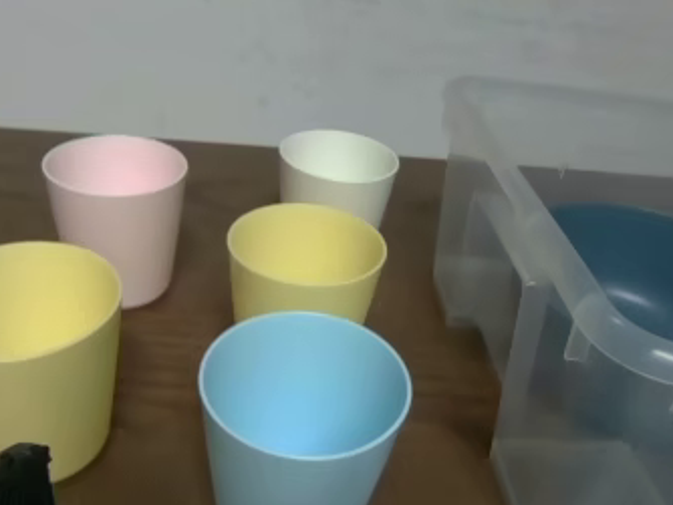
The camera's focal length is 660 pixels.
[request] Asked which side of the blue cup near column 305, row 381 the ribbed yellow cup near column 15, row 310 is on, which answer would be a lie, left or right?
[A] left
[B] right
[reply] [B] right
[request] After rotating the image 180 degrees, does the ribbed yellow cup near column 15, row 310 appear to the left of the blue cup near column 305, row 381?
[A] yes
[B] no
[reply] [B] no
